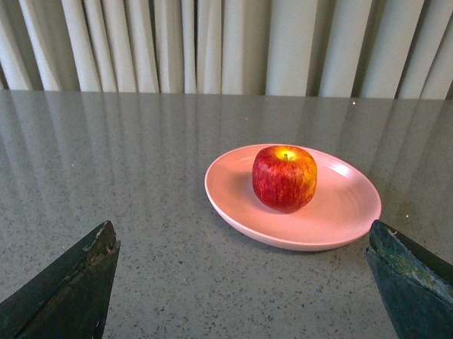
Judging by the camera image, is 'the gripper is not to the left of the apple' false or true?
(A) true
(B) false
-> B
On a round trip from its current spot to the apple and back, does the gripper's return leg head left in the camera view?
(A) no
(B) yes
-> B
